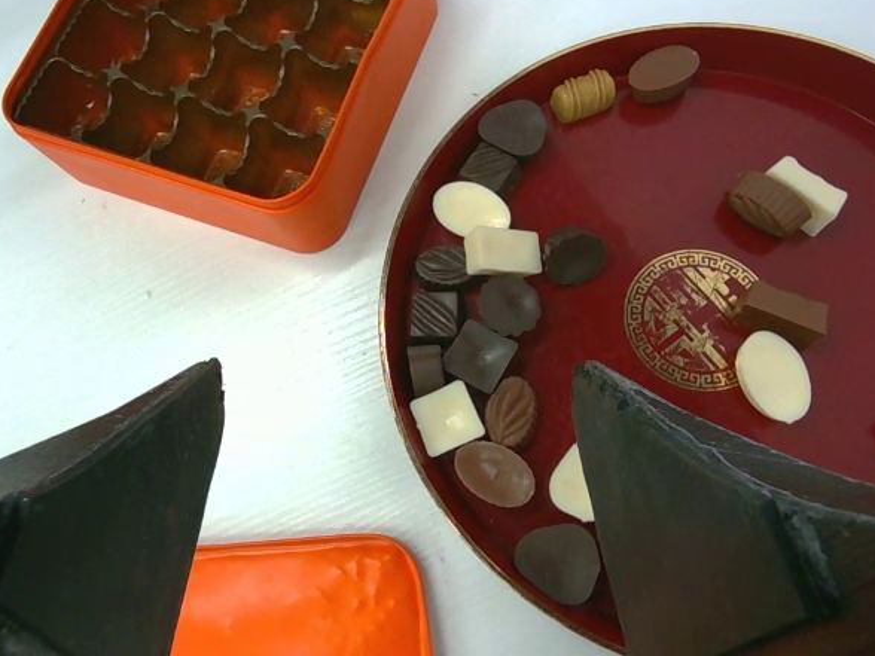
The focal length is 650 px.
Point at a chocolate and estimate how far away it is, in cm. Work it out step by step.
Location: (494, 473)
Opposite edges: (456, 455), (533, 493)
Apparent size = √((533 - 456)² + (493 - 455)²) = 86 px
True size ≈ 3.7 cm
Depth = focal length · true size / apparent size = 650 · 3.7 / 86 = 28.0 cm
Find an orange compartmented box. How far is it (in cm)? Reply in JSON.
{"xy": [209, 82], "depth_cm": 34.4}
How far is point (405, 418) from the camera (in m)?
0.288
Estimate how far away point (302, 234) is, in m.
0.322
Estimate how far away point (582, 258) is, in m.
0.314
